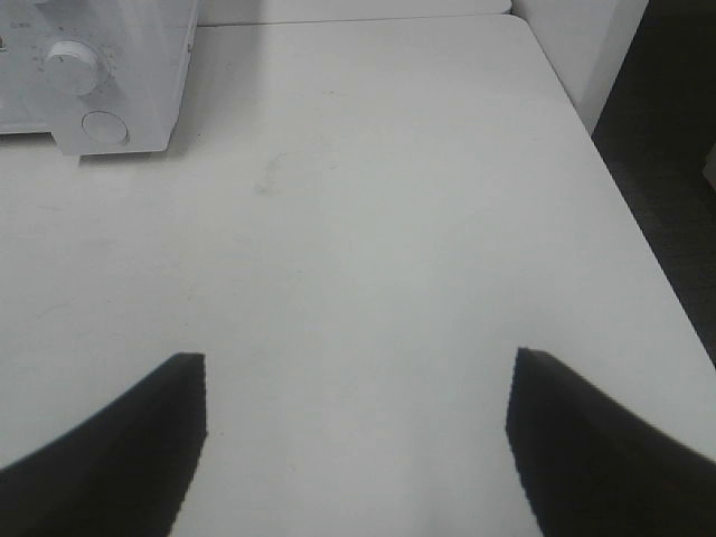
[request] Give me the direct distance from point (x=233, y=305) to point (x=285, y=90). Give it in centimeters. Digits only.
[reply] 27.1
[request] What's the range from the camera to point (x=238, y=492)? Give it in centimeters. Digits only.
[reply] 34.0
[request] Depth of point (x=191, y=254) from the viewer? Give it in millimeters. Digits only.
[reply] 453
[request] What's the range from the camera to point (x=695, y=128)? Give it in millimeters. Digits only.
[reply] 1571
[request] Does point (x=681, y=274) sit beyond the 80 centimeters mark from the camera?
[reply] yes
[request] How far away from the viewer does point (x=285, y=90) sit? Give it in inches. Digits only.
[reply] 23.3
